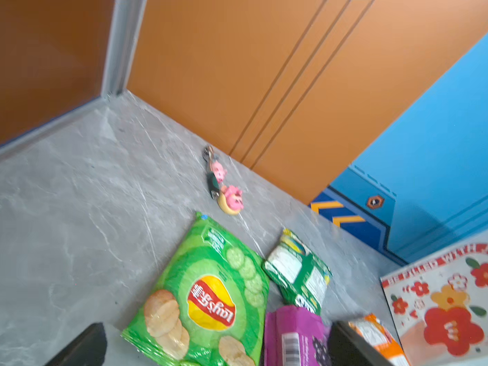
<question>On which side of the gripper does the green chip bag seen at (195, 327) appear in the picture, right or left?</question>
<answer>left</answer>
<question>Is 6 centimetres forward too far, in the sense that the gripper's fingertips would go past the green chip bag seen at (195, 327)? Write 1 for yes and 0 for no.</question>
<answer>0</answer>
